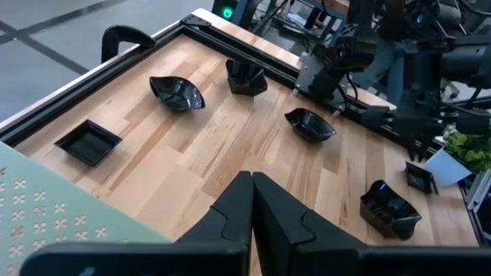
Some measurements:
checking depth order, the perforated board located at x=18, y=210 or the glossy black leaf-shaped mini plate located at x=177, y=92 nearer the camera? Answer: the perforated board
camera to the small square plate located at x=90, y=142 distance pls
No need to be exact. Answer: 40 cm
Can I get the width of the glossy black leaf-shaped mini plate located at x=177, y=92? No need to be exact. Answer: 8 cm
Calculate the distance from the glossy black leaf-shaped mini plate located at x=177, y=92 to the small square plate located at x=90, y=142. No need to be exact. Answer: 18 cm
